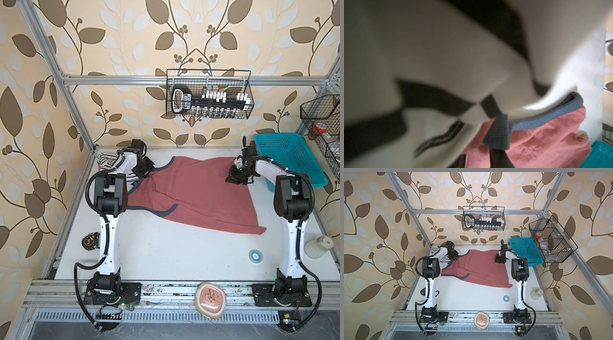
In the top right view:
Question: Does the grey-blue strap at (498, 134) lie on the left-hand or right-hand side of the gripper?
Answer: The grey-blue strap at (498, 134)? right.

